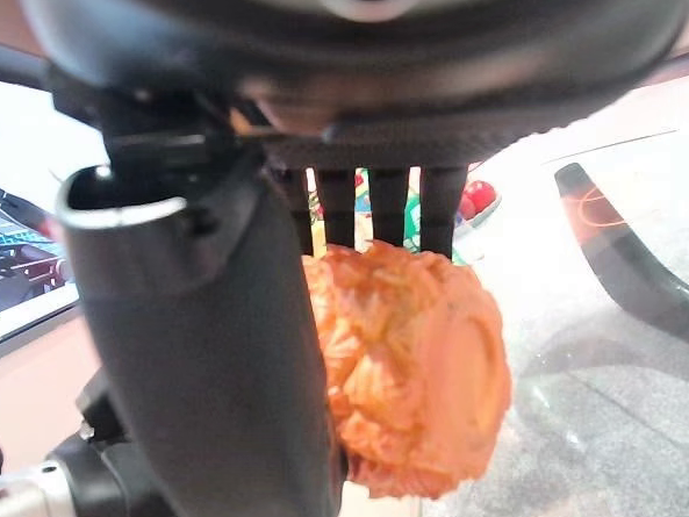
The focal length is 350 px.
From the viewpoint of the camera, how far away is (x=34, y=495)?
135 mm

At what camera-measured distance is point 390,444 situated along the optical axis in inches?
3.26

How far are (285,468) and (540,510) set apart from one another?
136 millimetres

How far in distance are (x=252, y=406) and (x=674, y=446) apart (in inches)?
6.68

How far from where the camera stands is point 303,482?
65 mm

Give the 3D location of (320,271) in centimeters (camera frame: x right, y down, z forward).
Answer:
(-0.7, 0.4, 9.8)

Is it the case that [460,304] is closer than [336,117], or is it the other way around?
[336,117]

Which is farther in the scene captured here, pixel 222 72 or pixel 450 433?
pixel 450 433

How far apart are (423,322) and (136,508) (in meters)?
0.17

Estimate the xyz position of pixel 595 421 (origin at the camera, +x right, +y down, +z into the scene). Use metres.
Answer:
(0.116, 0.075, 0.154)

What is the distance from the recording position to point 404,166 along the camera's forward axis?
2.82 inches

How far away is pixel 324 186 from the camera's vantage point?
12.0 cm

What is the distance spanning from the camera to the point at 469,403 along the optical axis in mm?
91

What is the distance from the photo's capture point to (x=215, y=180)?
4.8 cm

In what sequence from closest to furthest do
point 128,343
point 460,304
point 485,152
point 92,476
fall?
point 128,343, point 485,152, point 460,304, point 92,476

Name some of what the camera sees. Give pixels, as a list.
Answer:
- fruit [418, 367]

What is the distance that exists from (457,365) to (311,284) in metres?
0.04

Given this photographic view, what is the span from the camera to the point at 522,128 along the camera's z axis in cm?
5.7
